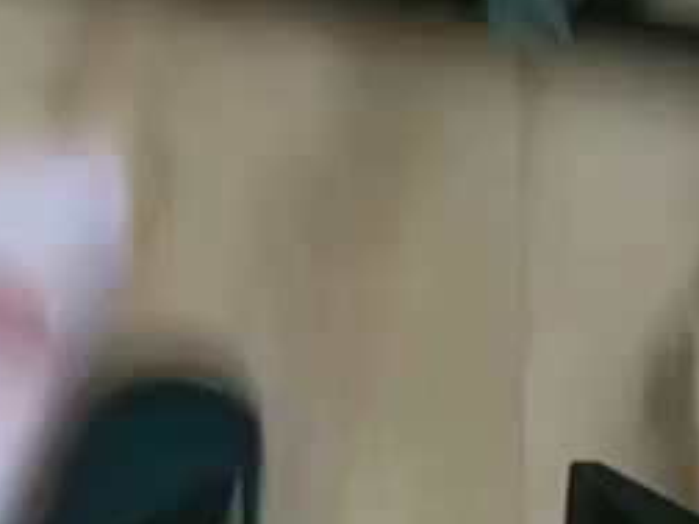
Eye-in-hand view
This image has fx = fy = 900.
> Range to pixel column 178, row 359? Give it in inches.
Pixel column 178, row 359 sits about 15.6 in away.
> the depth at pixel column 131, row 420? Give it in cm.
I'd estimate 34.0 cm.
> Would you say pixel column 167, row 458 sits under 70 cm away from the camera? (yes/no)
yes
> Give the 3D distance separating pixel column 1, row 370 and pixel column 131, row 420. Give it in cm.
That's roughly 5.2 cm.
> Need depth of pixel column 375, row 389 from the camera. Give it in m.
0.403 m, roughly.
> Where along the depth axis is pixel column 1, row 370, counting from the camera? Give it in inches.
12.6 in or so.
